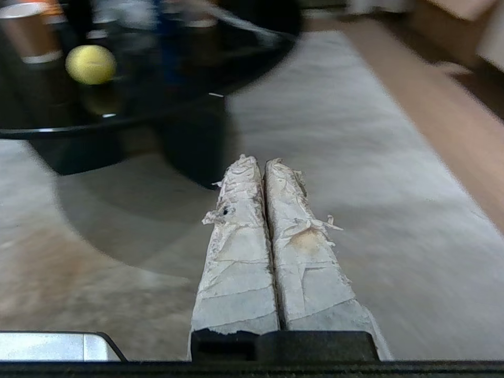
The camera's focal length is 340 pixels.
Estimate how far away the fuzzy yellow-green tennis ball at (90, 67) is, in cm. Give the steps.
Real span: about 6.5 cm
Opposite edges: (90, 45), (90, 84)
Span in the image = 84 - 45 = 39 px
Distance from the camera = focal length * real span / span in the image = 340 * 6.5 / 39 = 56.7 cm
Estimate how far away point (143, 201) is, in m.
0.989
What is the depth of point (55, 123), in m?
0.531
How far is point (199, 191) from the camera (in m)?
1.007
